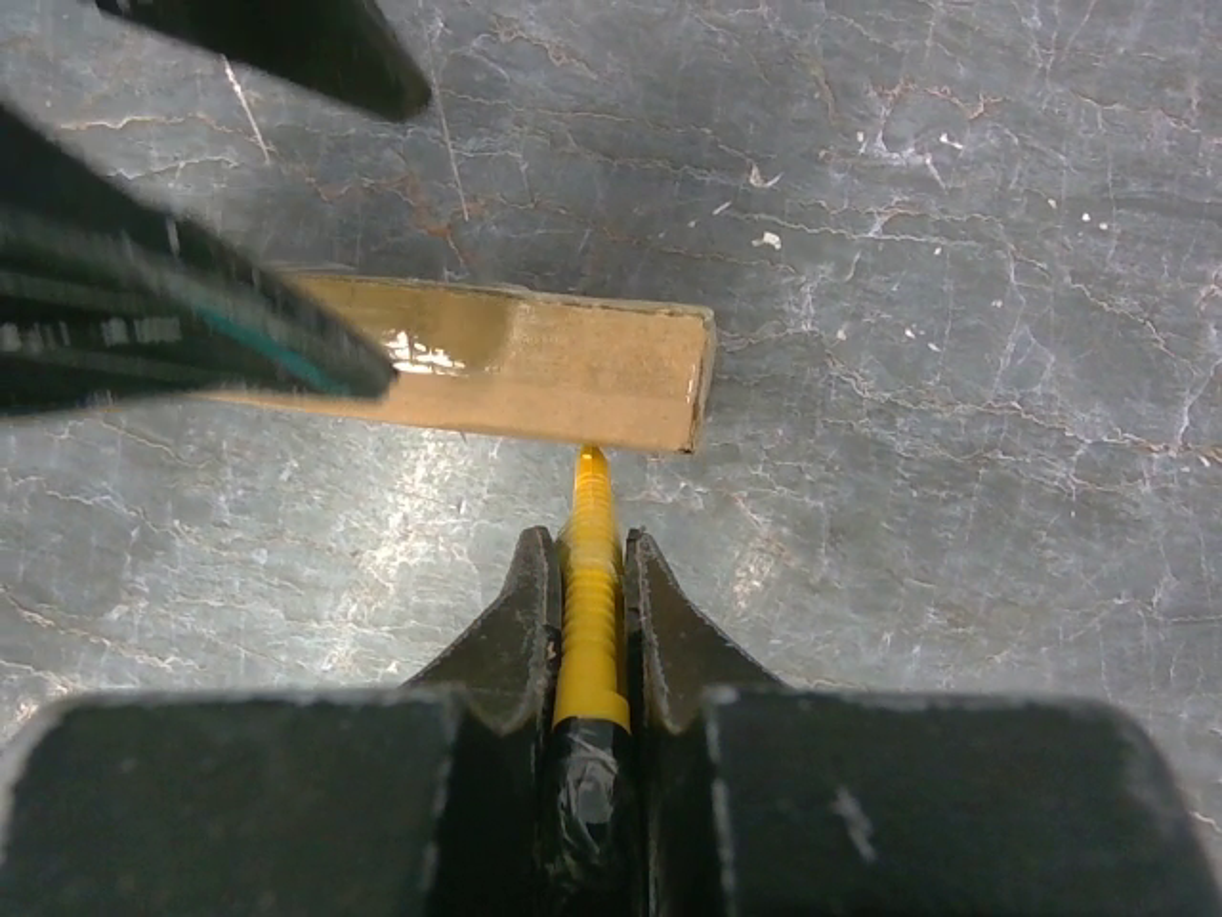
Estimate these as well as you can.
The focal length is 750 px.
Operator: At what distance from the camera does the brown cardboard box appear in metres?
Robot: Roughly 0.166 metres.
